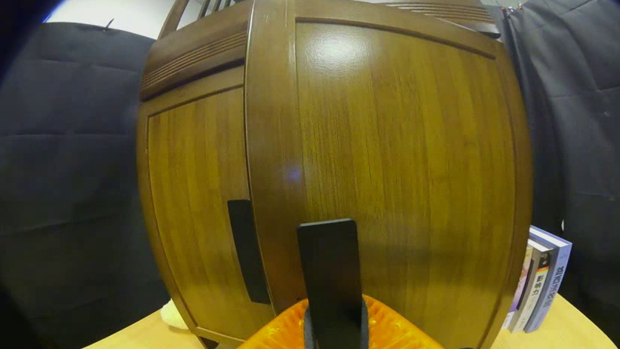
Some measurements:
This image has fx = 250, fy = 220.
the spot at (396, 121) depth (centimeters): 17.4
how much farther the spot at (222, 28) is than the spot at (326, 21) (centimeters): 13.6
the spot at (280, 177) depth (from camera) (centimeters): 15.3
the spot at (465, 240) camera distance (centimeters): 18.0
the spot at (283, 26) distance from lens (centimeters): 15.5
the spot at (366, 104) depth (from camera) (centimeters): 17.0
